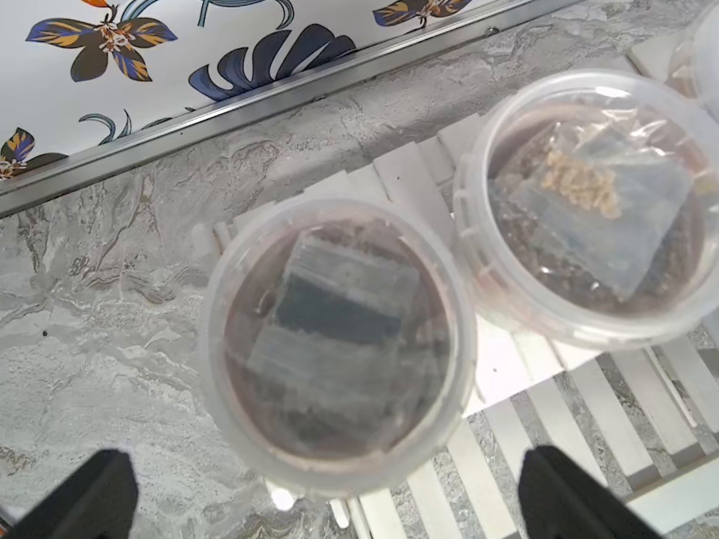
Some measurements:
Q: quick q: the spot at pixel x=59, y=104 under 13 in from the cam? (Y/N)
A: N
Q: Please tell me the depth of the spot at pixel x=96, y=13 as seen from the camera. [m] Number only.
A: 0.36
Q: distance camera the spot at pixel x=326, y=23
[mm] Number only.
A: 476
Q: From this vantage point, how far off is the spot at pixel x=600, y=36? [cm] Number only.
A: 52
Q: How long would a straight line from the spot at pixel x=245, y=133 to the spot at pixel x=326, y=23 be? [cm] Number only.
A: 15
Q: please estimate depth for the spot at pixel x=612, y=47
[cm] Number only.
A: 52
